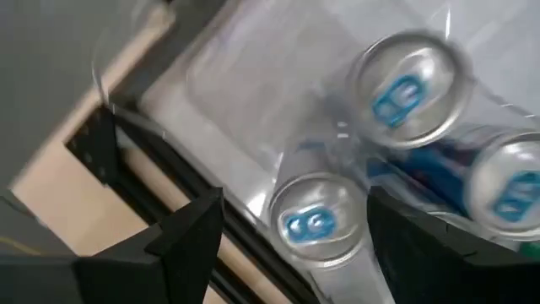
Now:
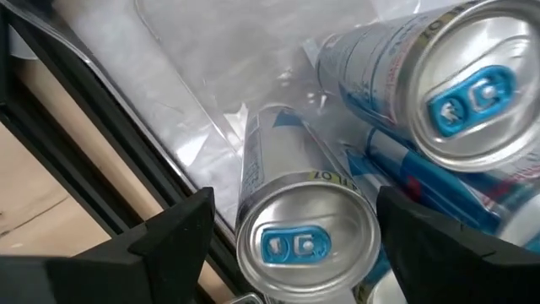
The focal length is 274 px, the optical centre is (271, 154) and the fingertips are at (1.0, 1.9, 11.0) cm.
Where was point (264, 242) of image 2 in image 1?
[287, 225]
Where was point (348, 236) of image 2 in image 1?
[348, 212]
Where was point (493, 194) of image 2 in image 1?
[462, 161]
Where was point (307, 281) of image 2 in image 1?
[328, 252]
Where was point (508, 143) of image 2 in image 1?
[444, 121]
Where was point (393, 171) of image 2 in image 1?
[403, 168]
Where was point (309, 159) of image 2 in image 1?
[314, 165]
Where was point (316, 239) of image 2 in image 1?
[324, 218]
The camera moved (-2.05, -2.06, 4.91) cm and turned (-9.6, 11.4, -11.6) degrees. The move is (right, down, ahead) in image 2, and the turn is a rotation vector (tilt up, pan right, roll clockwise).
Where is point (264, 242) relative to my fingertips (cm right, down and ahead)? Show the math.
In image 1: (287, 225)
Lens distortion: small
Without the rotation = (287, 225) rotated by (9.6, -11.4, 11.6) degrees = (223, 175)
Disparity in y = 175 - 242 = -67 px
Pixels from centre = 175 - 154 = 21 px
Depth = (focal length * move down - pixels from centre * move ahead) / disparity = (274 * (-2.06) - 21 * 4.91) / (-67) = (-564.44 - 103.11) / (-67) = -667.55 / (-67) = 10.0 cm
Right of the camera = (x - centre x) * depth / focal length = (264 - 271) * 10.0 / 274 = -0.3 cm
Down from the camera = (y - centre y) * depth / focal length = (242 - 154) * 10.0 / 274 = 3.2 cm
Offset = (right, down, depth) - fingertips = (-0.3, 3.2, 10.0) - (1.0, 1.9, 11.0) = (-1.3, 1.3, -1.0) cm
If I closed now, would that point be between the fingertips? yes
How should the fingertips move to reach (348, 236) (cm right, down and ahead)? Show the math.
In image 1: (348, 212)
Lens distortion: small
Without the rotation = (348, 212) rotated by (9.6, -11.4, 11.6) degrees = (283, 172)
Disparity in x = 283 - 348 = -65 px
Pixels from centre = 283 - 271 = 12 px
Depth = (focal length * move right - pixels from centre * move ahead) / disparity = (274 * (-2.05) - 12 * 4.91) / (-65) = (-561.7 - 58.92) / (-65) = -620.62 / (-65) = 9.5 cm
Right of the camera = (x - centre x) * depth / focal length = (348 - 271) * 9.5 / 274 = 2.7 cm
Down from the camera = (y - centre y) * depth / focal length = (236 - 154) * 9.5 / 274 = 2.8 cm
Offset = (right, down, depth) - fingertips = (2.7, 2.8, 9.5) - (1.0, 1.9, 11.0) = (1.7, 0.9, -1.5) cm
If I closed now, would that point be between the fingertips? yes
